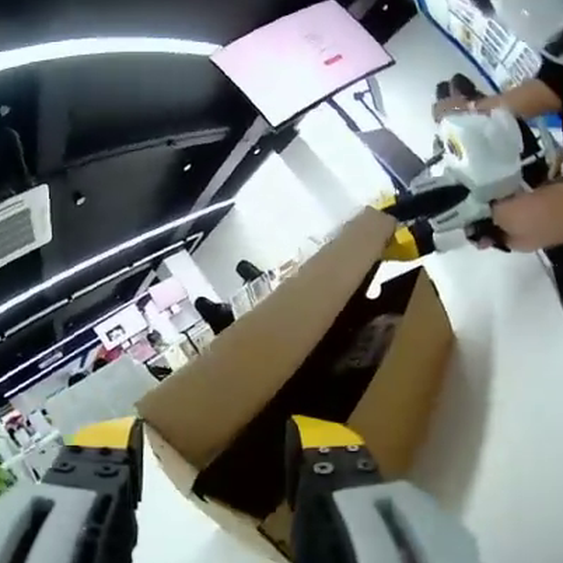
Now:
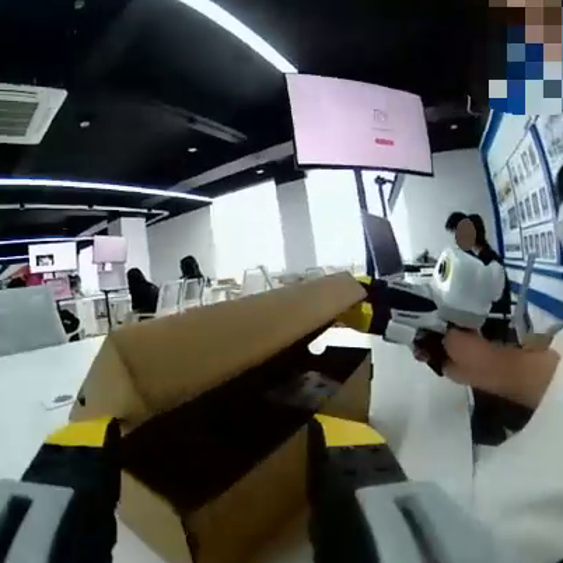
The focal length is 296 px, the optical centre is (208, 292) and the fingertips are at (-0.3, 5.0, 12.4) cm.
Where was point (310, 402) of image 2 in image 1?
[380, 352]
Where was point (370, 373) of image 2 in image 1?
[434, 289]
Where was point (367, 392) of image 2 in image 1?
[442, 309]
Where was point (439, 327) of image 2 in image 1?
[483, 212]
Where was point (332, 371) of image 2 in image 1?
[395, 307]
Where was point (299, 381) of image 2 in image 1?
[364, 336]
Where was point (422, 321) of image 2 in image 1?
[463, 216]
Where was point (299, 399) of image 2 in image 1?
[371, 354]
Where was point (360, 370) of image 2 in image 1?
[418, 293]
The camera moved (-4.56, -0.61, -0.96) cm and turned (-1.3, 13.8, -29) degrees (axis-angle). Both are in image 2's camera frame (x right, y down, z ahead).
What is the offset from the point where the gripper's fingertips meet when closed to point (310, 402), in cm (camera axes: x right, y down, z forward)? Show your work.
In image 1: (380, 352)
Lens distortion: too large to triangulate
Estimated depth: about 26.1 cm
Right of the camera: about 9.9 cm
Down from the camera: about 10.7 cm
From the fingertips = (right, down, depth) - fingertips = (9.9, 10.7, 26.1) - (-0.3, 5.0, 12.4) = (10.2, 5.7, 13.7) cm
If I closed now, would that point be between the fingertips? no
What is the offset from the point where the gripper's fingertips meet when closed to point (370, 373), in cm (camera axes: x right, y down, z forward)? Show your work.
In image 1: (434, 289)
Lens distortion: too large to triangulate
Estimated depth: about 30.3 cm
Right of the camera: about 19.1 cm
Down from the camera: about 9.5 cm
From the fingertips = (right, down, depth) - fingertips = (19.1, 9.5, 30.3) - (-0.3, 5.0, 12.4) = (19.4, 4.5, 17.9) cm
If I closed now, would that point be between the fingertips? no
